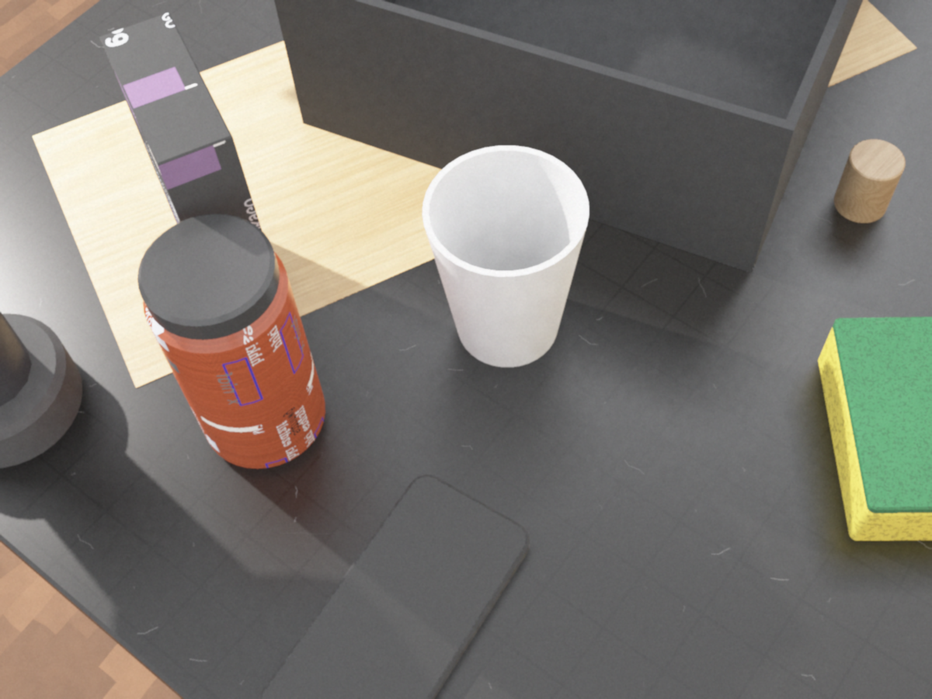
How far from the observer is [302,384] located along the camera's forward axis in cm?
56.8

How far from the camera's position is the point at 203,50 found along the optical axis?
2.554ft

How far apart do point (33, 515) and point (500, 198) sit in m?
0.30

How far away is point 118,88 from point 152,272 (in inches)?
12.18

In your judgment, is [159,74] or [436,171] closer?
[159,74]

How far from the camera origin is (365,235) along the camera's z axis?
68.8 cm

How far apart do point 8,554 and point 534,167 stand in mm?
1170

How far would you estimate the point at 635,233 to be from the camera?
68.0cm

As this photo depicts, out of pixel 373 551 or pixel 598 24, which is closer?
pixel 373 551

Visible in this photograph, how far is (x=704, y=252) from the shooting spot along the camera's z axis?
0.67 meters

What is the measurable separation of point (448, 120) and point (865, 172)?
9.49 inches

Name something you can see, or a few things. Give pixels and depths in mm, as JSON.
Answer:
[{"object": "jar", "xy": [233, 338], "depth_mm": 504}, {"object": "cylinder", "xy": [869, 180], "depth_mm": 647}]

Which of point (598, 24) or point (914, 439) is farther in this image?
point (598, 24)

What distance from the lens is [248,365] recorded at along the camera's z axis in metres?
0.52

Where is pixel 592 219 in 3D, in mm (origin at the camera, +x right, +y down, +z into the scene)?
(77, -78, 687)

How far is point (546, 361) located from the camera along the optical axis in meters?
0.64

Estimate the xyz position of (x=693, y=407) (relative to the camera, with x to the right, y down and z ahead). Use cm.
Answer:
(12.3, 3.1, 61.8)

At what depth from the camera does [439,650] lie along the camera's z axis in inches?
21.47
